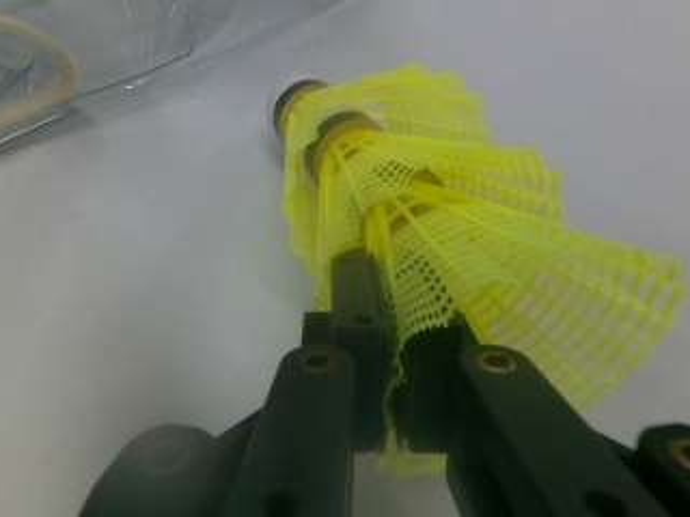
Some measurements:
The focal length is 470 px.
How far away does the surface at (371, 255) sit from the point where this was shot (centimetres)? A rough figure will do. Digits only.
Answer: 9
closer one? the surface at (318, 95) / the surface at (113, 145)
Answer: surface at (318, 95)
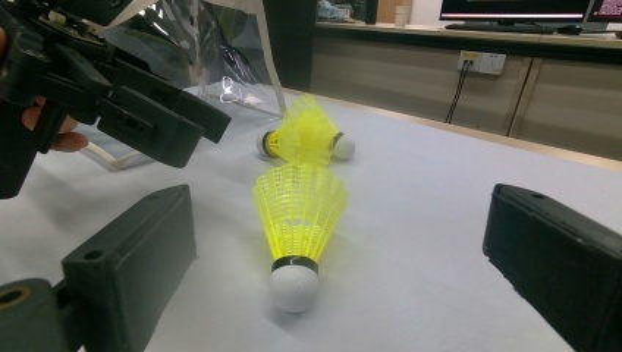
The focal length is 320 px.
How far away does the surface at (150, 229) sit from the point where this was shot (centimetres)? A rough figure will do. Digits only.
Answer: 6
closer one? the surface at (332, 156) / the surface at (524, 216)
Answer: surface at (524, 216)
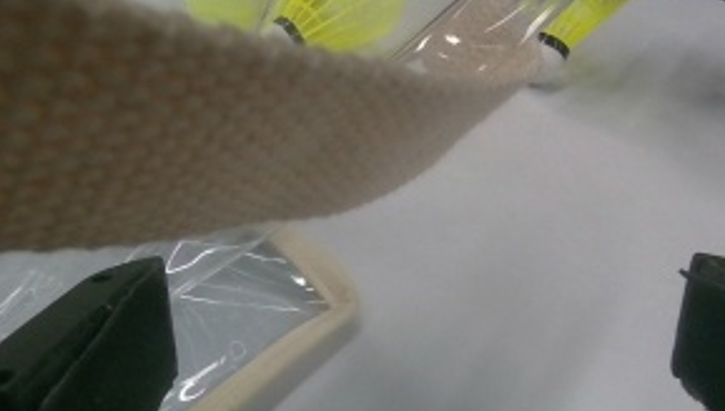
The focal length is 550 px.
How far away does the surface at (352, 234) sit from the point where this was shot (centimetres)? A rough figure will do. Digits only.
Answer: 21
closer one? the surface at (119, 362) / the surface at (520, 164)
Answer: surface at (119, 362)
